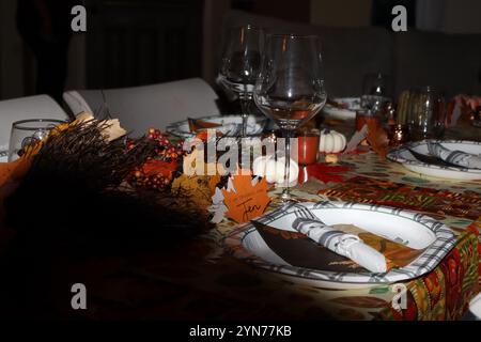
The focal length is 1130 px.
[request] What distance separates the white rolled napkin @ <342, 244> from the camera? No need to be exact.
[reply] approx. 134cm
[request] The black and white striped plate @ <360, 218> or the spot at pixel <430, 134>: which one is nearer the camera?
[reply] the black and white striped plate @ <360, 218>
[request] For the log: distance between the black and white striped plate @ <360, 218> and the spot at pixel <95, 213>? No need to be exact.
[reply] approx. 38cm
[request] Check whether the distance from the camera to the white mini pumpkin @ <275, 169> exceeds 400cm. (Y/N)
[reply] N
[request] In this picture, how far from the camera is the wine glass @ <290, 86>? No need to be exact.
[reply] approx. 155cm
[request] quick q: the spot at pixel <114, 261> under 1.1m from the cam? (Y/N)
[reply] N
